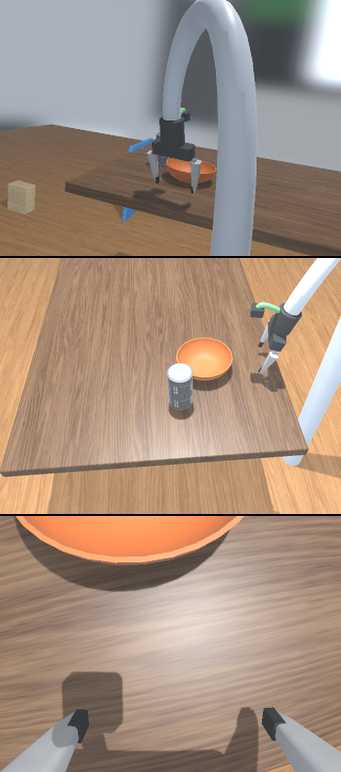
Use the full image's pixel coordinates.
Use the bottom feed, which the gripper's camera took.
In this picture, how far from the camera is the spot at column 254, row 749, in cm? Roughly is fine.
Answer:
20 centimetres
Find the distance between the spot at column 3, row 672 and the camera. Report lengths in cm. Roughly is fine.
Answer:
19 centimetres
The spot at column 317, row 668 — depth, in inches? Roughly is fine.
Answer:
8 inches
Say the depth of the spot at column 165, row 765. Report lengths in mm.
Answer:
197 millimetres
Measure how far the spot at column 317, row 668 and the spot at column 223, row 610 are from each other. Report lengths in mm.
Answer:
79 millimetres
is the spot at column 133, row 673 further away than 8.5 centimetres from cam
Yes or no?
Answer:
yes
